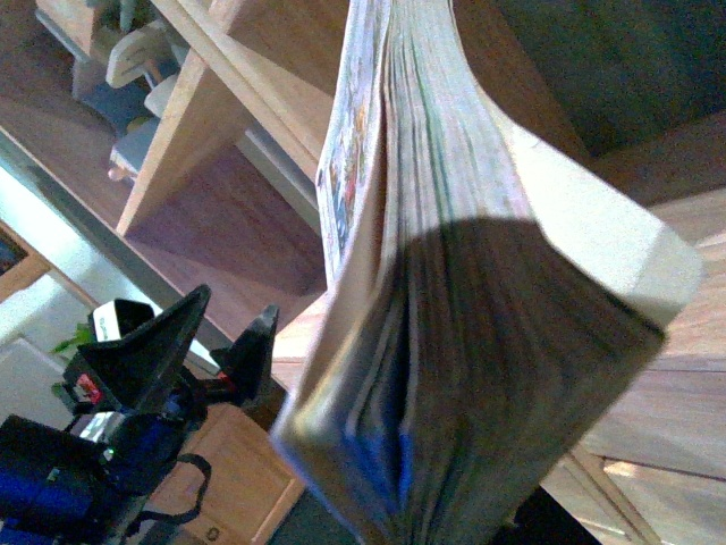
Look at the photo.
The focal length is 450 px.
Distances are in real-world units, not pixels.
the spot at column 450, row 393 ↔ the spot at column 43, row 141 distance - 0.964 meters
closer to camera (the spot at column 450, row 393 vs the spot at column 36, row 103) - The spot at column 450, row 393
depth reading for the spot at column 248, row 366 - 0.362 meters
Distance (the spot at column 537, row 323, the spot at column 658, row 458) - 0.414 meters
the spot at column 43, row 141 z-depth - 0.792 meters
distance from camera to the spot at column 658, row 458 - 0.383 meters
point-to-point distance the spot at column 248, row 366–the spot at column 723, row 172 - 0.426 meters
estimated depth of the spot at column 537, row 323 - 0.070 meters
